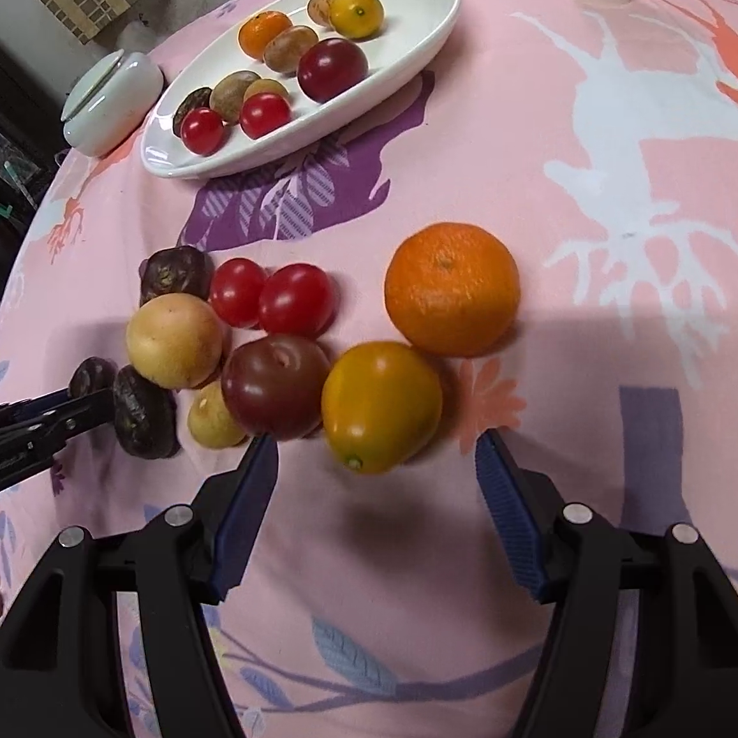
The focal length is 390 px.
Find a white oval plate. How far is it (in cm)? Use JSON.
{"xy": [414, 9], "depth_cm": 21.3}
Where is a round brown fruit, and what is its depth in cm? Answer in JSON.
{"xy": [282, 52], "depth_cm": 21.0}
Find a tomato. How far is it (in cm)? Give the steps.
Pixel: (296, 300)
Edges: (260, 294), (335, 304)
Apparent size = √((335 - 260)² + (304 - 294)²) = 76 px
True size ≈ 3.0 cm
Distance = focal length · true size / apparent size = 390 · 3.0 / 76 = 15.4 cm
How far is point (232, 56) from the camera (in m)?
0.275
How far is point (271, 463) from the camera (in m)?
0.108
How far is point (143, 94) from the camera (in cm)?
31.2
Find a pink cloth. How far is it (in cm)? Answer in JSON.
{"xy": [683, 185], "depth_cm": 12.0}
